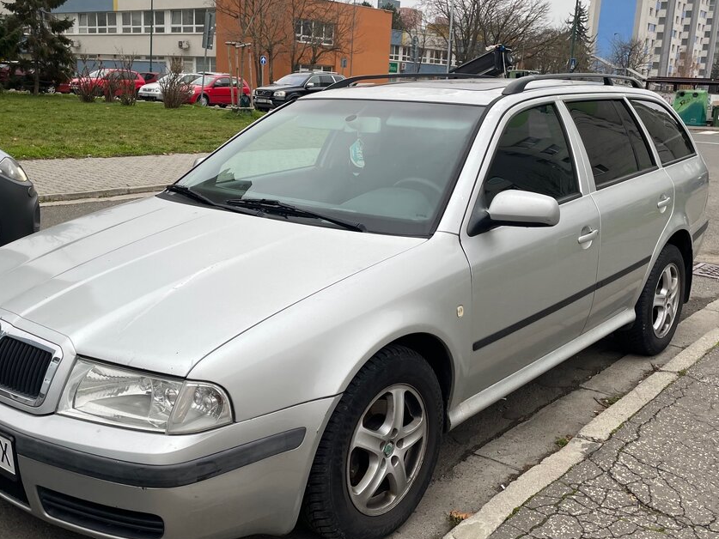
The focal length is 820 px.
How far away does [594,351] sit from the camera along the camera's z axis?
5.24 metres

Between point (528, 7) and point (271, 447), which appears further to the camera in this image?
point (528, 7)

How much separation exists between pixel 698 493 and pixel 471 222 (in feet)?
4.85

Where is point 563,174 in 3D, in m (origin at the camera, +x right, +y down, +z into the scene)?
(0.98, -0.46, 3.98)

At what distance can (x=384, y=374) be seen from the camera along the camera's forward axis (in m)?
2.76

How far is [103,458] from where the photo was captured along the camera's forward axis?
7.56ft

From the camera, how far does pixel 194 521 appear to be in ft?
7.81

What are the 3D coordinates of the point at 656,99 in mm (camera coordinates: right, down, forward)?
(1890, -1081, 5317)

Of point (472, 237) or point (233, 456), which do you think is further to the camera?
point (472, 237)

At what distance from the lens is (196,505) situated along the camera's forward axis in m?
2.35

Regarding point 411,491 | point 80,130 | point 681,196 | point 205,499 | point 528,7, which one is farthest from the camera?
point 528,7

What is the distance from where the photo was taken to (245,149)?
4172mm

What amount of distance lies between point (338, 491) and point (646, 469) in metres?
1.64

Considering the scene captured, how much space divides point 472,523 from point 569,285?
1.32m

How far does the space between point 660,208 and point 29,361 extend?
11.7 feet

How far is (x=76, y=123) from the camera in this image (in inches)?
752

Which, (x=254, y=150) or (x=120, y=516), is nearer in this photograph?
(x=120, y=516)

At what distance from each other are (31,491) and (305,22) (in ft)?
187

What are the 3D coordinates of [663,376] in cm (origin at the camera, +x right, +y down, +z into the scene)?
(173, 61, 474)

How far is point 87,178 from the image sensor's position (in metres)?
11.1

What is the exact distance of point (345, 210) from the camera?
11.1 ft

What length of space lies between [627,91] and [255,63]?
1875 inches

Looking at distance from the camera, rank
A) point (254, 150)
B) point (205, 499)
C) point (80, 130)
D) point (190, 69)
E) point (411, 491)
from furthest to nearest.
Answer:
1. point (190, 69)
2. point (80, 130)
3. point (254, 150)
4. point (411, 491)
5. point (205, 499)
